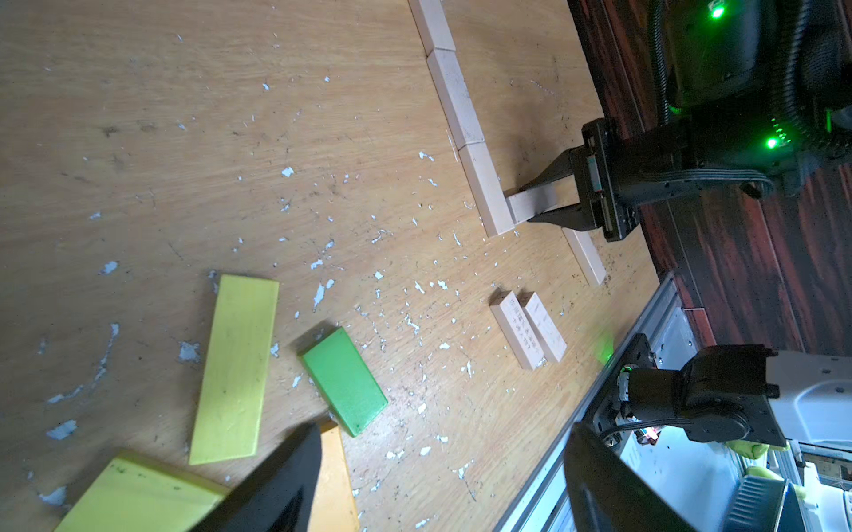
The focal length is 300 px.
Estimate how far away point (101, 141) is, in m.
0.15
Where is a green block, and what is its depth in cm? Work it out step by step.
Position in the image: (338, 370)
Edges: (320, 342), (371, 421)
Apparent span = sqrt((371 - 320)**2 + (421 - 342)**2) = 94 px
Real span ~ 5.9 cm
Depth = focal length * real span / apparent span = 300 * 5.9 / 94 = 18.8 cm
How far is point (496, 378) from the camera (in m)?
0.29
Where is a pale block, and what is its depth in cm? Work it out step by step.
Position in the image: (513, 322)
Edges: (501, 299), (536, 366)
Apparent span = sqrt((536 - 501)**2 + (366 - 299)**2) = 76 px
Real span ~ 7.6 cm
Depth = focal length * real span / apparent span = 300 * 7.6 / 76 = 30.0 cm
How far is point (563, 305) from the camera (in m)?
0.37
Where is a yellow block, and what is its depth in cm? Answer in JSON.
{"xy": [226, 431], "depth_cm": 15.5}
